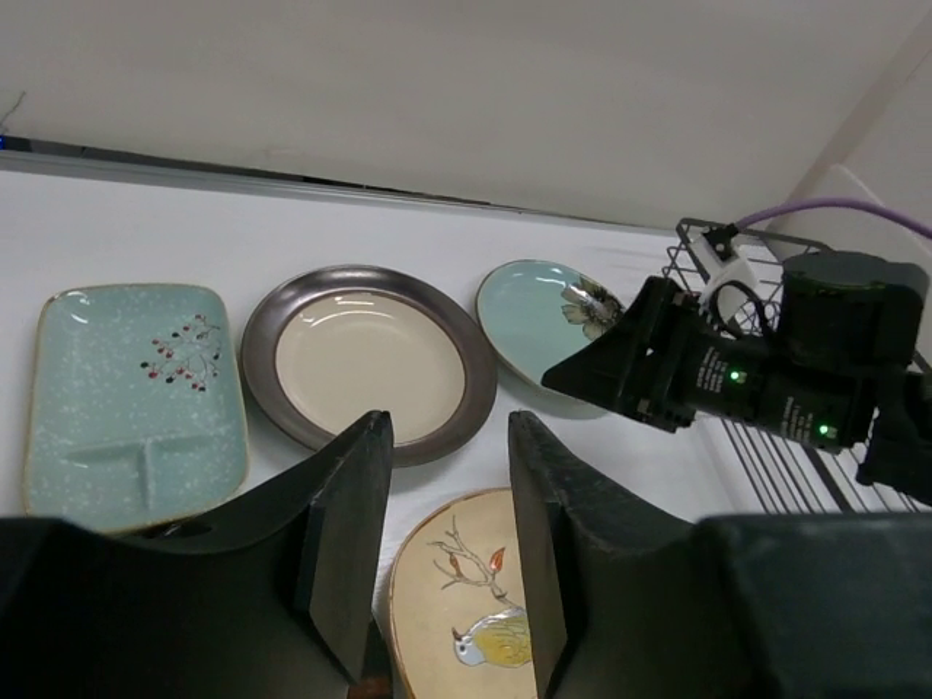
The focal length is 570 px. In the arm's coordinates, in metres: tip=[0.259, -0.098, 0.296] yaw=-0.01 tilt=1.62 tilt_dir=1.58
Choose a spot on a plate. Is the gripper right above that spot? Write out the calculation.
Plate: pixel (137, 418)
Spot straight below the gripper: (329, 675)
Offset right in the picture ≈ -0.166 m
Offset up in the picture ≈ 0.156 m
Picture right, in the arm's axes = (cos(yaw), sin(yaw)) = (cos(-0.01), sin(-0.01)) = (1.000, -0.010)
Picture up, in the arm's axes = (-sin(yaw), cos(yaw)) = (0.010, 1.000)
Move = offset right × picture right + offset up × picture up = -0.166 × (1.000, -0.010) + 0.156 × (0.010, 1.000) = (-0.164, 0.158) m
New position = tip + move = (0.259, -0.098) + (-0.164, 0.158) = (0.095, 0.060) m
Distance to move = √((-0.164)² + 0.158²) = 0.228 m
Lined up (within 0.02 m)? 0.228 ≥ 0.02, so no
